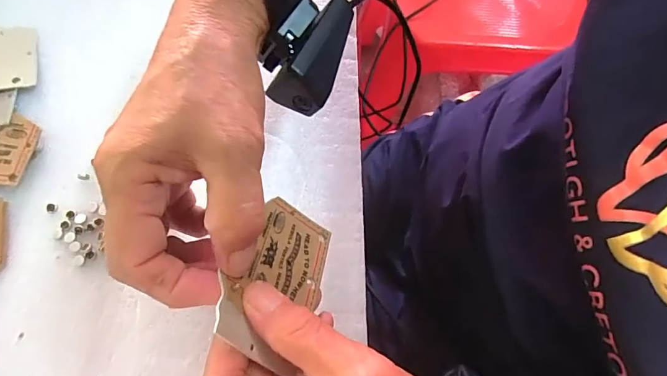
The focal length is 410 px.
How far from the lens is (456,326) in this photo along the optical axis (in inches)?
12.75

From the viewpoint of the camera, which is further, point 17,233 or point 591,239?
point 17,233

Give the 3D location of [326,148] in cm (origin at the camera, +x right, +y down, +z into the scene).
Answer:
(-0.5, -2.7, 28.7)

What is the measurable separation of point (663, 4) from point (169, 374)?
30.4cm

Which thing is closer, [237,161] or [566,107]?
[237,161]

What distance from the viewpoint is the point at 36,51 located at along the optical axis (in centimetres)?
29.1

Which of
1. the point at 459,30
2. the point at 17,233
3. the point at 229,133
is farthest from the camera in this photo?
the point at 459,30

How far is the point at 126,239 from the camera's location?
0.526 feet

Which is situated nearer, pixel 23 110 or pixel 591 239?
pixel 591 239

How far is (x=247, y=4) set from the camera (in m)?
0.181

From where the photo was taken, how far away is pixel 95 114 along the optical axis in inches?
10.92

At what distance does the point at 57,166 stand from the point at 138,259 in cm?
15.6

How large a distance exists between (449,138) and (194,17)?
261mm

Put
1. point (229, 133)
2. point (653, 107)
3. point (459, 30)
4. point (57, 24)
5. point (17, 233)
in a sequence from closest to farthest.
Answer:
point (229, 133), point (653, 107), point (17, 233), point (57, 24), point (459, 30)

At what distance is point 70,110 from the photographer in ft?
0.914

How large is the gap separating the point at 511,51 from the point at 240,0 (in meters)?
0.593

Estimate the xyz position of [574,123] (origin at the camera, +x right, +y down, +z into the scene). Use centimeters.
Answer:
(13.2, -3.5, 23.0)

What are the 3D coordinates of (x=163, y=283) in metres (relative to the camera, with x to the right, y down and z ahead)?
(-0.070, 0.039, 0.167)

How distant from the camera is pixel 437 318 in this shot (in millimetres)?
342

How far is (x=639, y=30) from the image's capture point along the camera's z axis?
17.8cm

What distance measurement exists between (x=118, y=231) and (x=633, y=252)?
0.224 metres

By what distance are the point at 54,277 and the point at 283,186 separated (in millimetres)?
153

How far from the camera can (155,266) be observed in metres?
0.167
